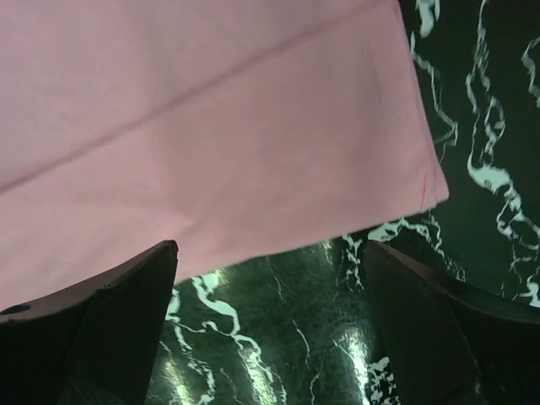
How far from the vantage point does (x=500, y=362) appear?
0.061 m

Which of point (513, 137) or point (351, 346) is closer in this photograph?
point (513, 137)

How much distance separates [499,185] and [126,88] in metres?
0.260

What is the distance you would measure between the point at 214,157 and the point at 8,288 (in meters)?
0.217

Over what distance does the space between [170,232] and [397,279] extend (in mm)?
182

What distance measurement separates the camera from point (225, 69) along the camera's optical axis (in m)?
0.209

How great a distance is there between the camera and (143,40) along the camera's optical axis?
20.7 cm

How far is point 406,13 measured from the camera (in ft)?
0.633

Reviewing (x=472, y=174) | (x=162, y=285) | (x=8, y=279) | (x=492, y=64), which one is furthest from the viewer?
(x=8, y=279)

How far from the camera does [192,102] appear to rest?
0.217 metres

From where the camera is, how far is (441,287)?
3.58 inches

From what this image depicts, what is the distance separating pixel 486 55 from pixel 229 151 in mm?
170

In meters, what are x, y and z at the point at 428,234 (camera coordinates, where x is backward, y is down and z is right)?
(-0.238, 0.021, 0.112)

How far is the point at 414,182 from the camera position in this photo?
0.736 ft

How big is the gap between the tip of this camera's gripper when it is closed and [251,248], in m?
0.101

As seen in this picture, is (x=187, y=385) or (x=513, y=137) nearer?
(x=513, y=137)

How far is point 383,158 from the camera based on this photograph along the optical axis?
22.1 cm

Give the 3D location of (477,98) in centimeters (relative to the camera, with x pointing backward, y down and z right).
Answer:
(-20.6, -6.8, 12.9)

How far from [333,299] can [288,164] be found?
0.113 m

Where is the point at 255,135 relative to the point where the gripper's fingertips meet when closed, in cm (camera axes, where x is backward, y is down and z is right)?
(-7.2, -6.7, -1.0)

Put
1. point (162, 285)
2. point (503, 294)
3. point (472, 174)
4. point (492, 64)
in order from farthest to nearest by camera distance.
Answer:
point (503, 294), point (472, 174), point (492, 64), point (162, 285)

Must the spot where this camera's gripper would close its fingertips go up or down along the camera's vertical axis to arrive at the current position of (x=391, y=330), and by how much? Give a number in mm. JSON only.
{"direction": "down", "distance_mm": 25}

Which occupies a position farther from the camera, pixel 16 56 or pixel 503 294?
pixel 503 294

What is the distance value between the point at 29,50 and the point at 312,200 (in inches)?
8.34

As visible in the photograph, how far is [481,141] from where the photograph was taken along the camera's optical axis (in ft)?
0.702

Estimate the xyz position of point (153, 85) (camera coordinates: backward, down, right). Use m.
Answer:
(-0.216, -0.079, -0.078)

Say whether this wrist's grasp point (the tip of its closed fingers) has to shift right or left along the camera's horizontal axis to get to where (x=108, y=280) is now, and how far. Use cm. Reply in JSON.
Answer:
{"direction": "left", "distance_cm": 4.7}
